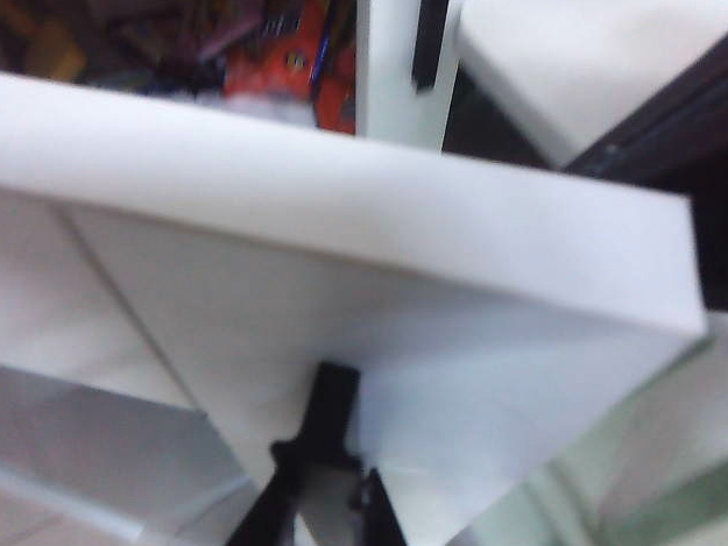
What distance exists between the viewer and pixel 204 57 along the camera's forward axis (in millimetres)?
665

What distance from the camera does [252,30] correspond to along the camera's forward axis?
25.66 inches

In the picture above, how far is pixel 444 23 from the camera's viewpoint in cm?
30.1

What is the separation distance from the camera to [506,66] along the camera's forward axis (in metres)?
0.25

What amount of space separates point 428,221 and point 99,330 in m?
0.06

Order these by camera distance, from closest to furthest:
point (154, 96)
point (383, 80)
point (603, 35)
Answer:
point (603, 35) < point (383, 80) < point (154, 96)

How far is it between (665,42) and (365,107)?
170 millimetres

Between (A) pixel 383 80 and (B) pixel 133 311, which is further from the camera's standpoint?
(A) pixel 383 80

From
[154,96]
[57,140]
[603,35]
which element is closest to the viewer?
[57,140]

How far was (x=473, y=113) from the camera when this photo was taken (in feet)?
1.27

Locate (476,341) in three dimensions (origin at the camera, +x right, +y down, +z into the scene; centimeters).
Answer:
(1.5, 0.9, 7.1)

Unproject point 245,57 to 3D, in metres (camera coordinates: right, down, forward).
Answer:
(-0.146, -0.266, 0.657)

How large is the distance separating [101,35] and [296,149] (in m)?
0.77

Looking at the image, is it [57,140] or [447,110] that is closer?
[57,140]

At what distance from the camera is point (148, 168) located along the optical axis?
0.06 meters

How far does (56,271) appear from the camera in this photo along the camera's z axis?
0.247 ft

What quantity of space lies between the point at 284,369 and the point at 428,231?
38 mm

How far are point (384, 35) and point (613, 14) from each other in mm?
122

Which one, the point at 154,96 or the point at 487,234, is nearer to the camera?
the point at 487,234

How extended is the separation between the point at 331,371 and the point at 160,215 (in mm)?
35

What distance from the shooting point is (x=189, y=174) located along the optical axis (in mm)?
63

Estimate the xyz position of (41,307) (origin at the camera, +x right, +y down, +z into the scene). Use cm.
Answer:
(-5.0, 0.5, 8.3)

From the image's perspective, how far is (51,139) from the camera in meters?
0.06
